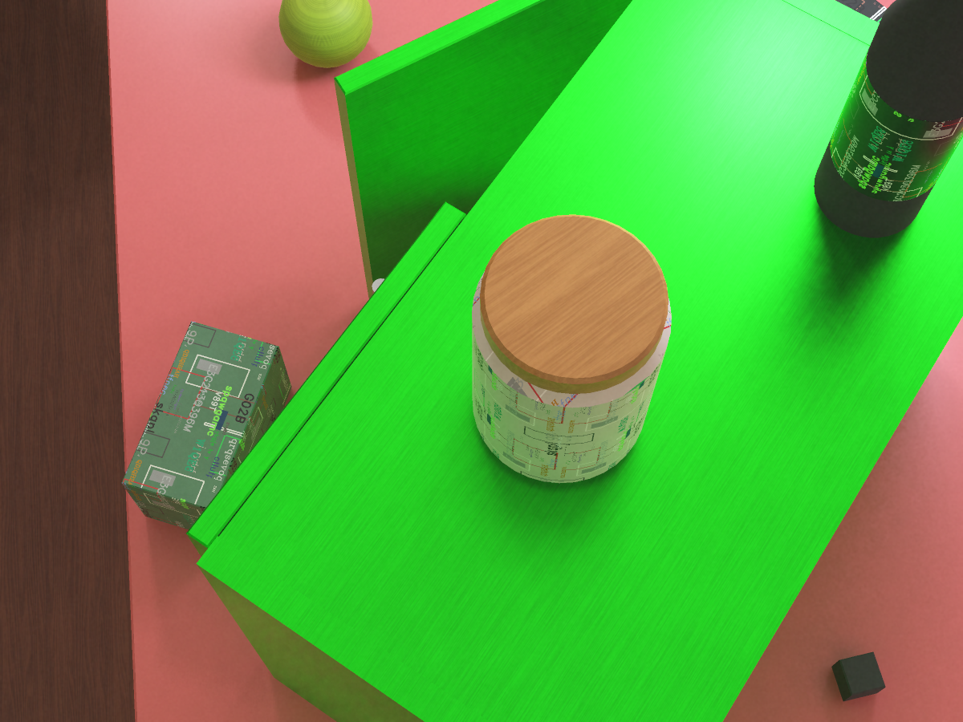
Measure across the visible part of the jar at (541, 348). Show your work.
Physical size ≈ 8.6 cm
Endpoints: (472, 348), (666, 348)
Size in the image = 666 - 472 = 194 px
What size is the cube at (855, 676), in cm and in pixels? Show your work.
Physical size ≈ 2.9 cm
Endpoints: (837, 683), (879, 669)
Size in the image = √((879 - 837)² + (683 - 669)²) = 44 px
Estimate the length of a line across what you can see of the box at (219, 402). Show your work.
Physical size ≈ 14.3 cm
Endpoints: (168, 523), (248, 337)
Size in the image = √((248 - 168)² + (523 - 337)²) = 202 px
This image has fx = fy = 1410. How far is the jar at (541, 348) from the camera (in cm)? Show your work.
Depth = focal length · physical size / size in the image = 1410 · 8.6 / 194 = 62.5 cm
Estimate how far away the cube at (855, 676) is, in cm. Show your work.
Depth = focal length · physical size / size in the image = 1410 · 2.9 / 44 = 92.9 cm
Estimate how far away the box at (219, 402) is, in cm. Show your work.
Depth = focal length · physical size / size in the image = 1410 · 14.3 / 202 = 99.8 cm
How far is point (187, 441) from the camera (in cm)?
95.7
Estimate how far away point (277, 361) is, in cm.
99.3
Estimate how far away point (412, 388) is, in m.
0.74
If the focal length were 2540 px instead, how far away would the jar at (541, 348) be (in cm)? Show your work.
Depth = focal length · physical size / size in the image = 2540 · 8.6 / 194 = 112.6 cm
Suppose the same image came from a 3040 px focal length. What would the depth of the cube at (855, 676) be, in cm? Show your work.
Depth = focal length · physical size / size in the image = 3040 · 2.9 / 44 = 200.4 cm
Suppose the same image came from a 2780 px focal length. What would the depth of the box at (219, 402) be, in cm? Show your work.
Depth = focal length · physical size / size in the image = 2780 · 14.3 / 202 = 196.8 cm
